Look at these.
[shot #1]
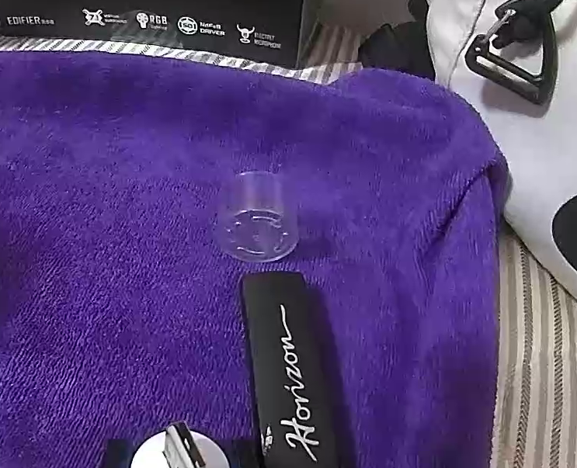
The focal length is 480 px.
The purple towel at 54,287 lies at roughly 146 millimetres from the camera.
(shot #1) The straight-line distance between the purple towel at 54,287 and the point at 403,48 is 232 millimetres.
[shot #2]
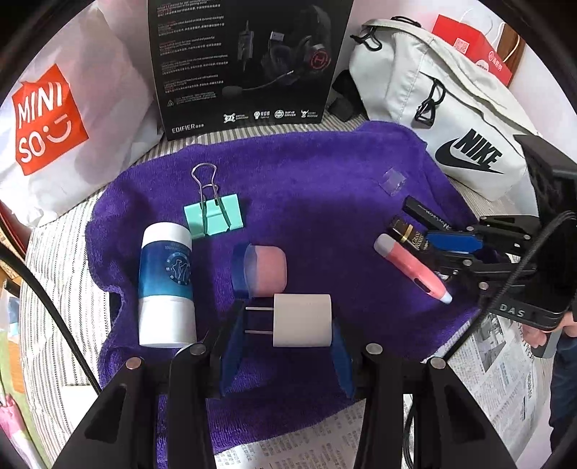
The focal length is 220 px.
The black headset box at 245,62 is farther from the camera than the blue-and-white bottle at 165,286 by 59 millimetres.
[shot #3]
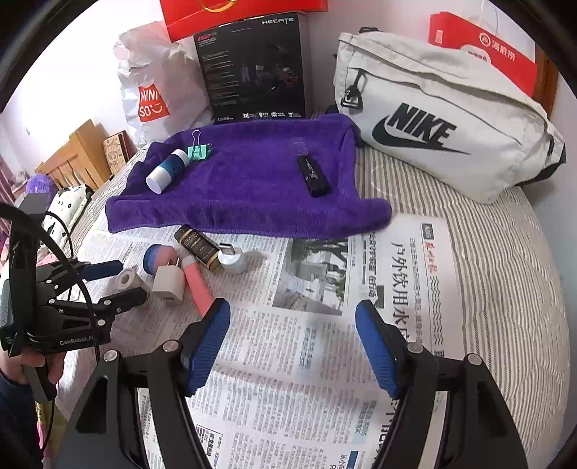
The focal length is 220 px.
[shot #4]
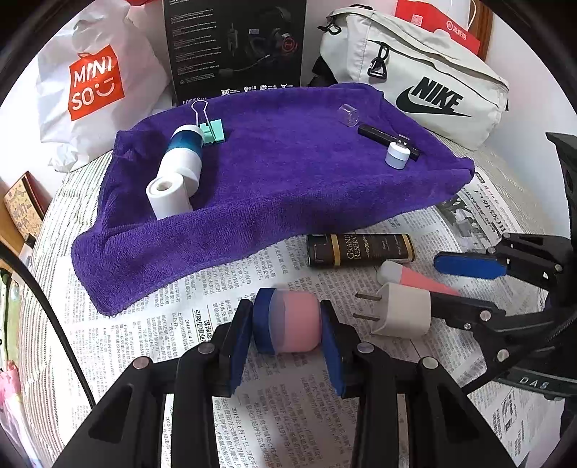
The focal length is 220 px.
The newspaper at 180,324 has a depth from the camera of 119 millimetres.
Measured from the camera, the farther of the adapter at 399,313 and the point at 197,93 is the point at 197,93.
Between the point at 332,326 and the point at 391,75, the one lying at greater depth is the point at 391,75.
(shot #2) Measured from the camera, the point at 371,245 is 176 millimetres away.
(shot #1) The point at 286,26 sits 251 millimetres from the camera.
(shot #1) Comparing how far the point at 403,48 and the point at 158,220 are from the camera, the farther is the point at 403,48.
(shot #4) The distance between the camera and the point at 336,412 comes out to 92 millimetres.
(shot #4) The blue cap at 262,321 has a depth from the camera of 104 millimetres.
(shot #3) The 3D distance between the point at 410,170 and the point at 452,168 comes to 67 millimetres.
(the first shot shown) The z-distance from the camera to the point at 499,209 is 177 millimetres.
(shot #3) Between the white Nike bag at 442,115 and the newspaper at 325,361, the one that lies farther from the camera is the white Nike bag.
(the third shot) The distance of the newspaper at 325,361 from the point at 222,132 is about 386 millimetres.
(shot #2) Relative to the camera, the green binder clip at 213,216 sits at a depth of 156 millimetres.
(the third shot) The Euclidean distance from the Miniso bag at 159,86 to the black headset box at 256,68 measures 191 millimetres.
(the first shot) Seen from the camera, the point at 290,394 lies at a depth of 122 millimetres.
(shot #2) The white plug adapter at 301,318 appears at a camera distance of 101 millimetres.
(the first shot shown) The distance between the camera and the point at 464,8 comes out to 167 millimetres.
